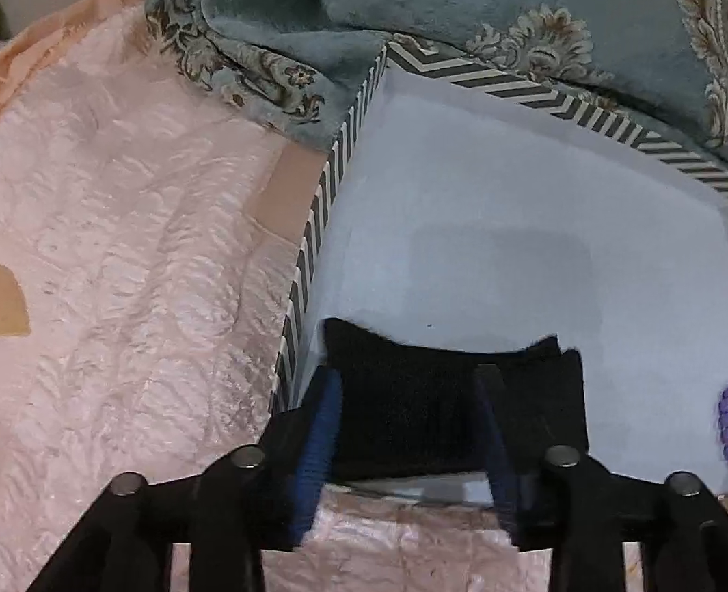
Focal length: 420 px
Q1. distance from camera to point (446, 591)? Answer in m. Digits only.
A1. 0.127

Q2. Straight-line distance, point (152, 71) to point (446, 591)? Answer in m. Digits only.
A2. 0.340

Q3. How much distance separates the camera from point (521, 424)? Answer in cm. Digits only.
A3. 8.9

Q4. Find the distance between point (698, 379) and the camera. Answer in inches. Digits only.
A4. 7.1

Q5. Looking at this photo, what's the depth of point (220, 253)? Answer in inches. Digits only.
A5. 6.9

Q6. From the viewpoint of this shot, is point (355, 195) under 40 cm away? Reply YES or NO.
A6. YES

